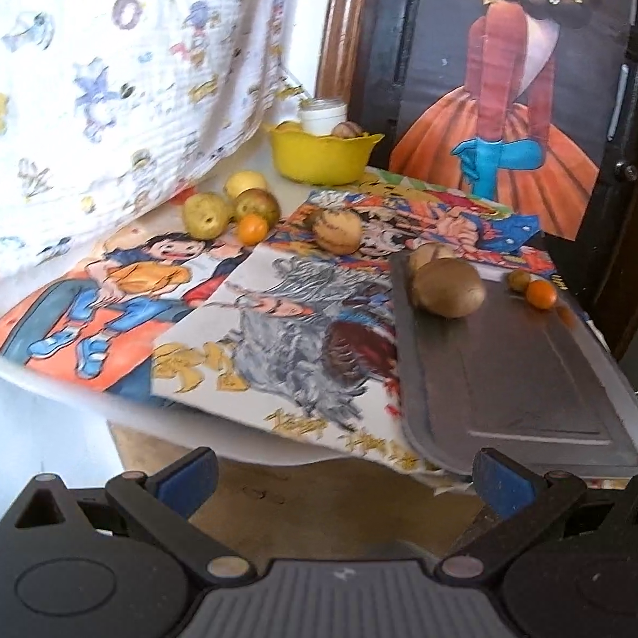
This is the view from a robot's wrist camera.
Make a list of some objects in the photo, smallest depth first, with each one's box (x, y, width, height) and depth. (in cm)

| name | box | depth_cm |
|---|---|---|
| brown round fruit | [411, 258, 75, 60] | 32.4 |
| orange fruit | [525, 279, 33, 31] | 37.9 |
| brown round fruit | [407, 242, 49, 33] | 38.0 |
| yellow green fruit | [182, 193, 51, 47] | 38.0 |
| brown round fruit | [312, 210, 51, 45] | 39.7 |
| orange fruit | [237, 213, 32, 33] | 39.8 |
| brown round fruit | [506, 269, 26, 25] | 40.7 |
| brown round fruit | [234, 188, 47, 40] | 41.7 |
| yellow green fruit | [224, 170, 44, 29] | 49.9 |
| brown round fruit | [331, 121, 33, 18] | 57.9 |
| white jar | [299, 99, 49, 37] | 58.7 |
| yellow plastic bowl | [268, 127, 116, 59] | 61.0 |

